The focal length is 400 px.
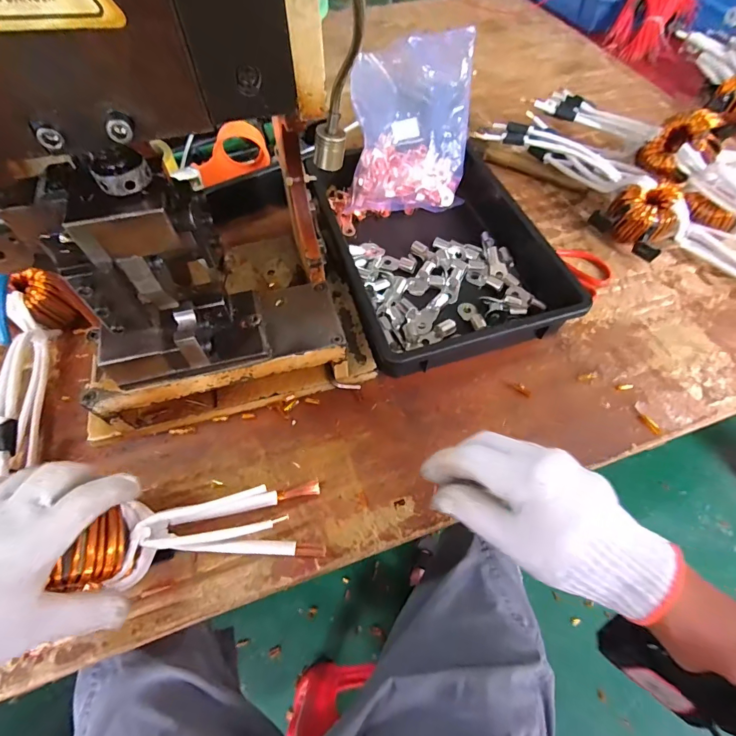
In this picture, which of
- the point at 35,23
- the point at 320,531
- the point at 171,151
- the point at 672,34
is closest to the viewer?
the point at 35,23

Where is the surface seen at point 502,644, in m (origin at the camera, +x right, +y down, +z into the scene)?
(0.155, 0.320, 0.465)

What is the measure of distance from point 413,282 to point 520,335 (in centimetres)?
15.2

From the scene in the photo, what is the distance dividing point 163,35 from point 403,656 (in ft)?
1.996

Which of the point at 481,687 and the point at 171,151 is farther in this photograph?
the point at 171,151

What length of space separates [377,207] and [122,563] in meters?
0.530

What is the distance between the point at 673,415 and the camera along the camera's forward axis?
0.440m

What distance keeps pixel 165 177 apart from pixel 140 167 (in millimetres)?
27

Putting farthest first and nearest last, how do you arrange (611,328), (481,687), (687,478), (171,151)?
(687,478), (171,151), (611,328), (481,687)

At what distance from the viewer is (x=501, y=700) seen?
0.413m

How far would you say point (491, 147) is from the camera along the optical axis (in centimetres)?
67.8

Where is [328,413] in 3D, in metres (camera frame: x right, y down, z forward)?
(-0.044, 0.050, 0.442)

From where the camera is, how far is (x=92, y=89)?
0.186m

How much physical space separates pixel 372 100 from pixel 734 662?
0.661 m

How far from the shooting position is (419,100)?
535 millimetres

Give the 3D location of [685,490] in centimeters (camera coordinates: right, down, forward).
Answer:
(92.4, 35.5, 116.8)

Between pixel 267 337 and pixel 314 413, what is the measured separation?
10.2 cm

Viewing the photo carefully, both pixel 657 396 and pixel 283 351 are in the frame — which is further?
pixel 657 396

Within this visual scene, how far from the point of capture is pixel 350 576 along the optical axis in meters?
1.008

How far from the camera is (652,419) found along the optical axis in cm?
44.1

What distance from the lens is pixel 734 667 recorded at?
0.706 feet

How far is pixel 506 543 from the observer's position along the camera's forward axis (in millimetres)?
265

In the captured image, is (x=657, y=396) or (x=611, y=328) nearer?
(x=657, y=396)
